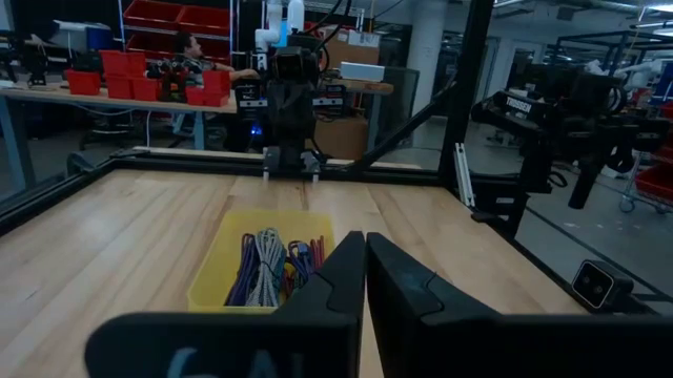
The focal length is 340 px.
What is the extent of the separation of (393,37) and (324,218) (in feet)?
15.970

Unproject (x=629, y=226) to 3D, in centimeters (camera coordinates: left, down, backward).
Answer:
(-275.0, 32.4, -318.8)

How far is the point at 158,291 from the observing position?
0.366 metres

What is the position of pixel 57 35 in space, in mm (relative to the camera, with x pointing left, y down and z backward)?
(2964, -1655, -3548)

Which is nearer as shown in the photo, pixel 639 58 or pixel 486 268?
pixel 486 268

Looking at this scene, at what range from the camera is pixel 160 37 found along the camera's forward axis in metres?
3.692

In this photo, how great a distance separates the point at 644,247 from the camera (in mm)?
2787

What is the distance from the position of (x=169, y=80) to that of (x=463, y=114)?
6.436ft

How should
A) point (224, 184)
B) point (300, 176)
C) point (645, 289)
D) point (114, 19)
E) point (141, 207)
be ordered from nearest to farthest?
1. point (141, 207)
2. point (224, 184)
3. point (300, 176)
4. point (645, 289)
5. point (114, 19)

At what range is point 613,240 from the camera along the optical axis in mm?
2840

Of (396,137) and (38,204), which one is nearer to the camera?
(38,204)

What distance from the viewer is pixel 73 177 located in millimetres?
599

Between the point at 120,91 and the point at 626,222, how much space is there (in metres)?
4.402

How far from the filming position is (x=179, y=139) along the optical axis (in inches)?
149.81

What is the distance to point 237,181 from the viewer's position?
0.709 metres

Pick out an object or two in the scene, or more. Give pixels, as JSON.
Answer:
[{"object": "cables", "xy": [269, 261]}]

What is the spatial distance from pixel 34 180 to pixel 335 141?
7.373 ft

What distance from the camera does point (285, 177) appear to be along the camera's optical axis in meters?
0.763
